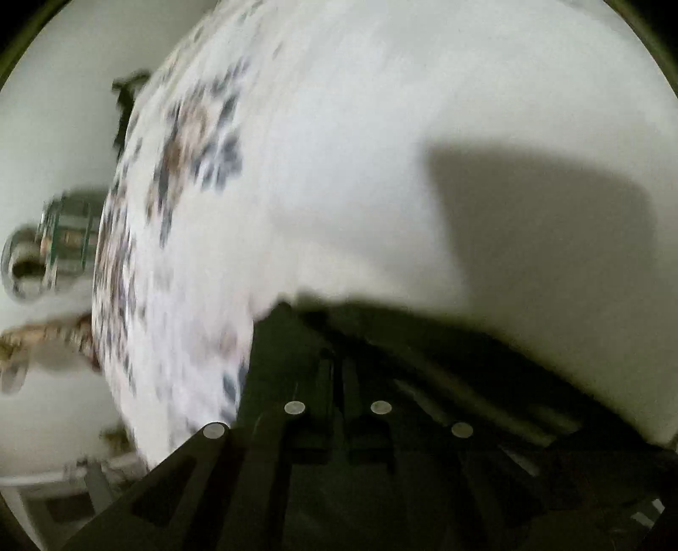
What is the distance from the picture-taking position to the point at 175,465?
5.0 cm

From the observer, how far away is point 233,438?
6.9 cm

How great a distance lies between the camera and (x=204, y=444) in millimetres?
61

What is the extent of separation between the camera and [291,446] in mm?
69

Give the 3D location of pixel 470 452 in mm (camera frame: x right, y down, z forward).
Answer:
(38, 46, 56)

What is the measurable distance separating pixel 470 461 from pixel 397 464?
0.81 inches

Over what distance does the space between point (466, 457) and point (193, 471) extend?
0.243 ft

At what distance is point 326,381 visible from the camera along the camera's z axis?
0.100 meters

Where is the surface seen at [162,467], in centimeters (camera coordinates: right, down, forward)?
(-4.8, 4.9, 4.7)

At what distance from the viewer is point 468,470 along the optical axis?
0.050 metres

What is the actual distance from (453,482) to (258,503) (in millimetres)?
49

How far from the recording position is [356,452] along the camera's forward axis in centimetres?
6.7

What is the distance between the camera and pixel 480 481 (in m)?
0.045
